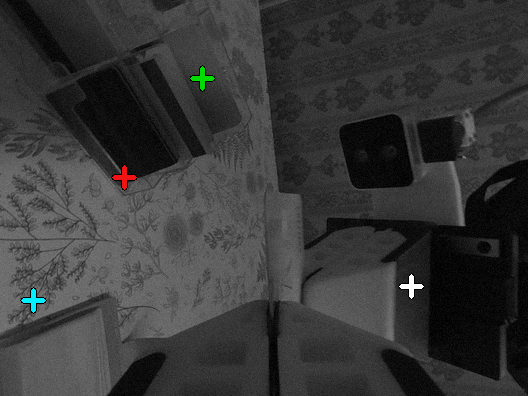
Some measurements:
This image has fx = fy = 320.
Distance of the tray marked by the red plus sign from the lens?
Somewhere near 27 centimetres.
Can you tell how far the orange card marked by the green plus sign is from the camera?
Maybe 25 centimetres.
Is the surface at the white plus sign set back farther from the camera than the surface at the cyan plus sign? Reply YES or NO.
NO
